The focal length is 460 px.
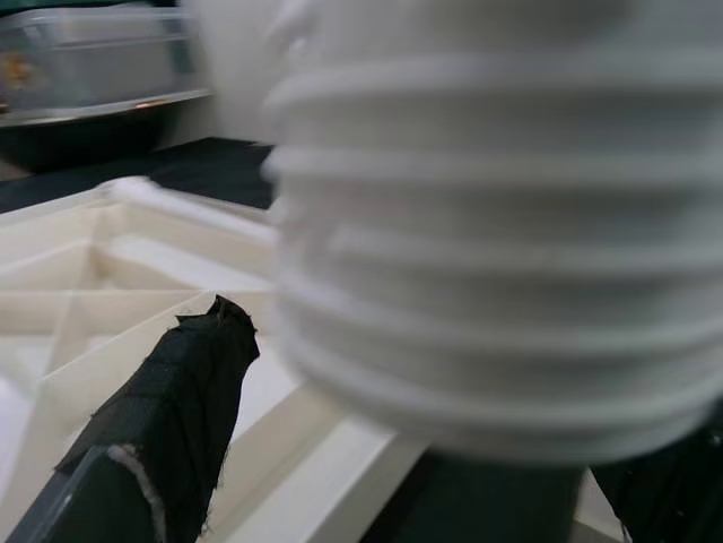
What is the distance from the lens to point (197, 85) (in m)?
0.84

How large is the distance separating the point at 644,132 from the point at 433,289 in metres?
0.04

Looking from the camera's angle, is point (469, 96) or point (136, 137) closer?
point (469, 96)

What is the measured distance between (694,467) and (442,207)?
0.167ft

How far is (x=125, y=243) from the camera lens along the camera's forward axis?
1.313ft

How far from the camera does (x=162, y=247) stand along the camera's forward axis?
39.6cm

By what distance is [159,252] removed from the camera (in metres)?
0.38

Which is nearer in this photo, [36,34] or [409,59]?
[409,59]

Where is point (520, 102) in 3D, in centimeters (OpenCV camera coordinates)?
(2.1, -2.3, 6.1)

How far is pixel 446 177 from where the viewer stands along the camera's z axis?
6.5 cm

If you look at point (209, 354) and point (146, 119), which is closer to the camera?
point (209, 354)

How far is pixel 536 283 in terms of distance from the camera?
0.211 ft

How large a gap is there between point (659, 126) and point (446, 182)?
0.03 metres

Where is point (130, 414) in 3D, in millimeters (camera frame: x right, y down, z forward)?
(-31, 19, 60)

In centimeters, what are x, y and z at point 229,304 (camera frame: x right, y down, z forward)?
(-2.9, 0.7, 9.7)

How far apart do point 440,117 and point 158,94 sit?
868 millimetres

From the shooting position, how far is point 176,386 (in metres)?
0.07

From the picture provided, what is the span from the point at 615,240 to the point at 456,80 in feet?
0.10

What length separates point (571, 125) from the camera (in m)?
0.06

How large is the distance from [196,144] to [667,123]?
89.0cm

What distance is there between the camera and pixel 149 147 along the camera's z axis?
819 mm
